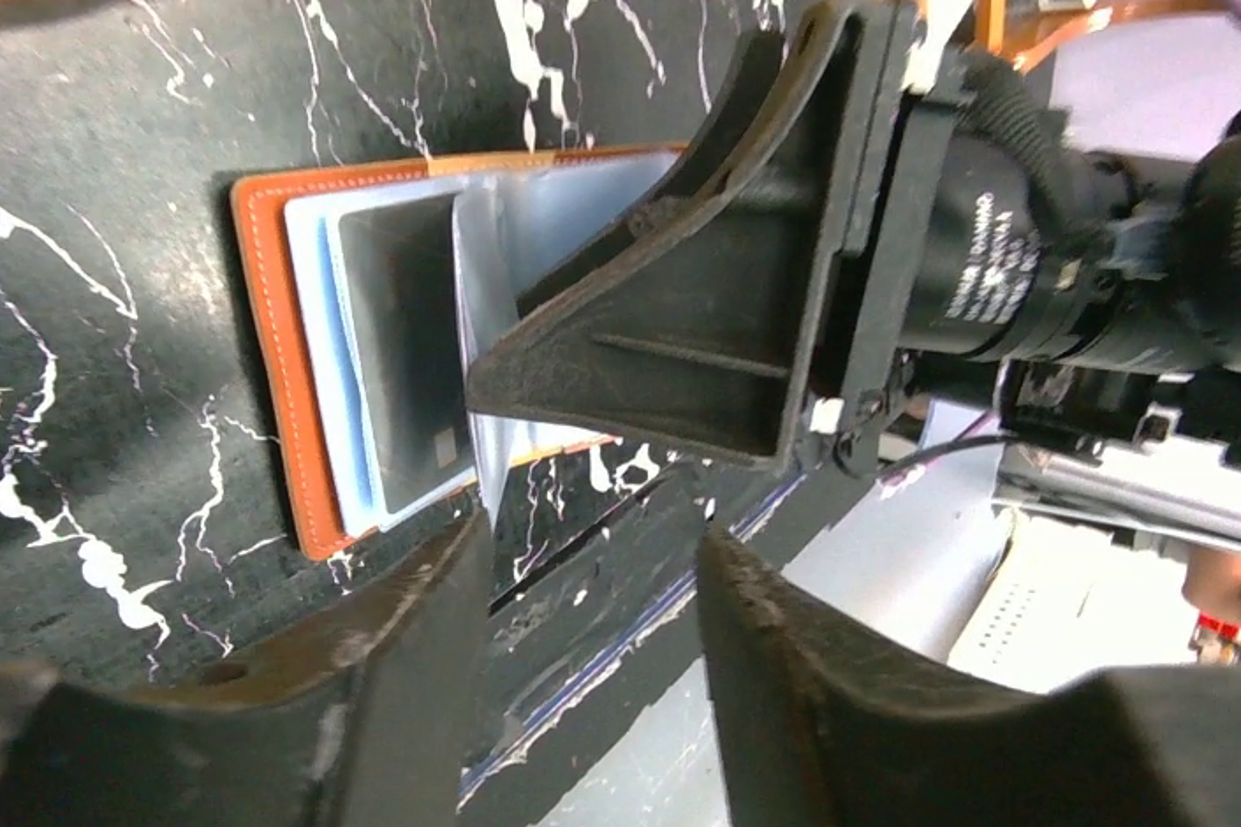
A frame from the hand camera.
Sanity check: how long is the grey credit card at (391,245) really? Roughly 8.6 cm
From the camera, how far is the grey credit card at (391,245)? Roughly 20.3 cm
